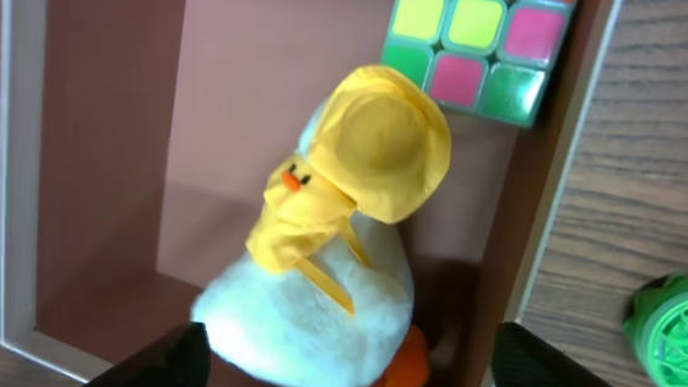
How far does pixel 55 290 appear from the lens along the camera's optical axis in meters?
0.183

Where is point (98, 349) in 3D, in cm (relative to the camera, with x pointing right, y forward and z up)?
(-10.7, 17.1, -6.8)

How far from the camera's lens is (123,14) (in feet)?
0.613

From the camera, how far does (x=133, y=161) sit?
213 mm

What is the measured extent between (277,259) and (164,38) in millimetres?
149

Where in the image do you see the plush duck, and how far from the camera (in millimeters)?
[323, 262], 145 millimeters

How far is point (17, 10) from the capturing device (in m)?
0.145

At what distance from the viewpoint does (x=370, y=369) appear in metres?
0.145

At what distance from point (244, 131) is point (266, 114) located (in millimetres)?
17

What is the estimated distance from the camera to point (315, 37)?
7.97 inches

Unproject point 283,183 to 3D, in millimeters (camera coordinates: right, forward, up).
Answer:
(-22, 148, 4)

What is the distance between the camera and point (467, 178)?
194 mm

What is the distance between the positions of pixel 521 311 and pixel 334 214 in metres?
0.067

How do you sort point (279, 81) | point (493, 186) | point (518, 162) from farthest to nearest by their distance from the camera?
point (279, 81) → point (493, 186) → point (518, 162)

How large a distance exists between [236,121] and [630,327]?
8.59 inches

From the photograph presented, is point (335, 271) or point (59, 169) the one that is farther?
point (59, 169)

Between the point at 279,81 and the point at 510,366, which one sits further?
the point at 279,81

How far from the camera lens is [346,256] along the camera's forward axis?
0.146 meters
